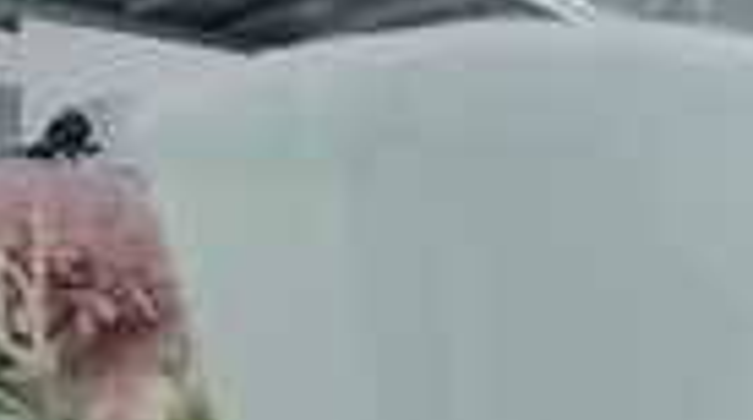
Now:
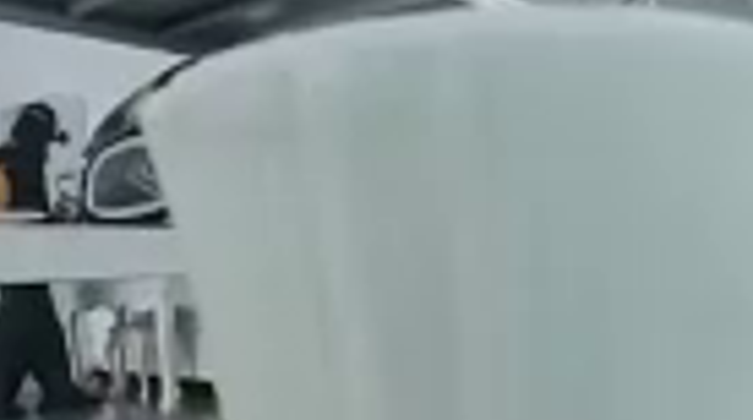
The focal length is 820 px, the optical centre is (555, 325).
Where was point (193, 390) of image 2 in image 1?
hidden
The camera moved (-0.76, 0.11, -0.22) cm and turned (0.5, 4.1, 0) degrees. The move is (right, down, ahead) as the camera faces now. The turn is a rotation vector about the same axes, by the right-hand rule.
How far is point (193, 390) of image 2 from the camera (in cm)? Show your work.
In image 1: hidden, so can't triangulate
Depth ≈ 429.3 cm
